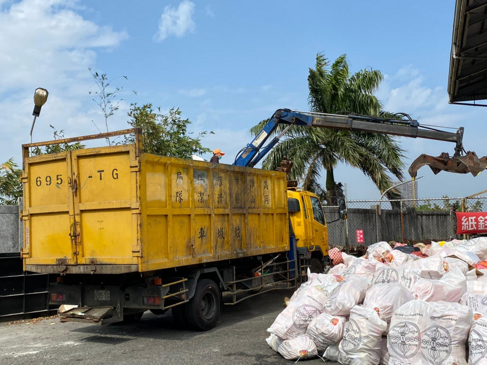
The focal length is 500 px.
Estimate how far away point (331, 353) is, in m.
5.645
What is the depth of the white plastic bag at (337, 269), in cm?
839.8
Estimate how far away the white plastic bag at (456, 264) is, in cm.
679.7
